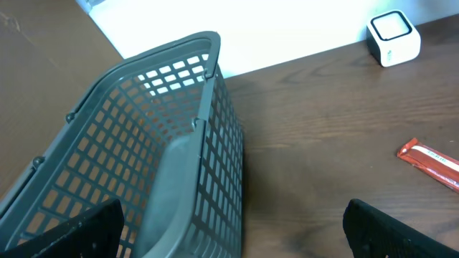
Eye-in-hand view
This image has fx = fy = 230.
Compared with the fingertips, the reddish packet sits off to the side by 13.5 in right.
Depth-wise, along the approach, the reddish packet lies in front of the fingers by 9.7 in.
